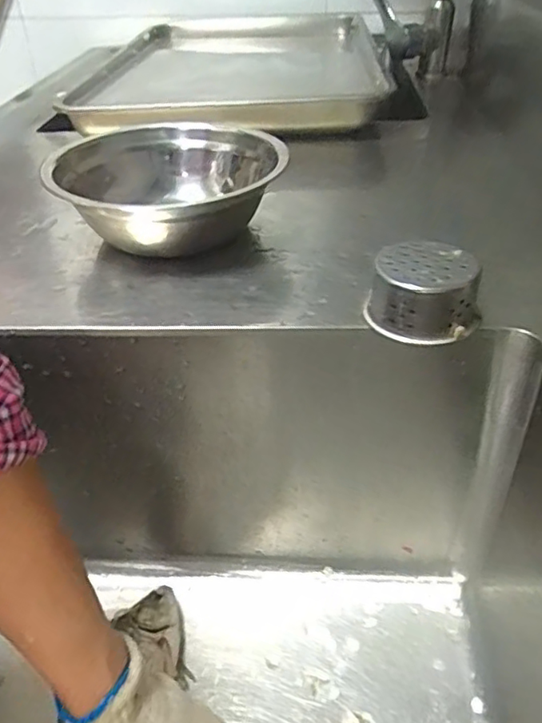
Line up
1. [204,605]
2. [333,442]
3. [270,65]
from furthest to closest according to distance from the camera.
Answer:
1. [270,65]
2. [204,605]
3. [333,442]

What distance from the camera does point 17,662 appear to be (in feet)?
1.606

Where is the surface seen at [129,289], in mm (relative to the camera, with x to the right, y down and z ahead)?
(-104, -53, 425)

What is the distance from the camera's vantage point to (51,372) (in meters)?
0.416

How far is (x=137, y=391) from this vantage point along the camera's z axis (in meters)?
0.428

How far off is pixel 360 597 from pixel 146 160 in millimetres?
433

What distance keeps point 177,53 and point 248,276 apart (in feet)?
2.787

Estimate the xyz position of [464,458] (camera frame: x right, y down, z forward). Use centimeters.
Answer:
(14.8, 7.5, 44.6)

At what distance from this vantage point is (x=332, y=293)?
406 millimetres

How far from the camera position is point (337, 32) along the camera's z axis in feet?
3.551

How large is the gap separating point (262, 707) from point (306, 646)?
58 millimetres

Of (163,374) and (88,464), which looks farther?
(88,464)

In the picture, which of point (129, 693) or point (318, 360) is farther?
point (318, 360)

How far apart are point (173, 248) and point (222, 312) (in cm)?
9.4

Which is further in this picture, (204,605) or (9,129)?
(9,129)

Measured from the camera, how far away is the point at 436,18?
840 millimetres

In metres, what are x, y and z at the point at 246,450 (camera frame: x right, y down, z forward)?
(-0.020, 0.071, 0.464)

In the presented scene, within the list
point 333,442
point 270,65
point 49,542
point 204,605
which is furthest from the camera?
point 270,65

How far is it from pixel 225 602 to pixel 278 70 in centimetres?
87.2

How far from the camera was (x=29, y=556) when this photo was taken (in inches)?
12.12

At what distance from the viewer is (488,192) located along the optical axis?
3.366ft

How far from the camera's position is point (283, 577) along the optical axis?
522 millimetres

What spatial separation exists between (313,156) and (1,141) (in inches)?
35.46
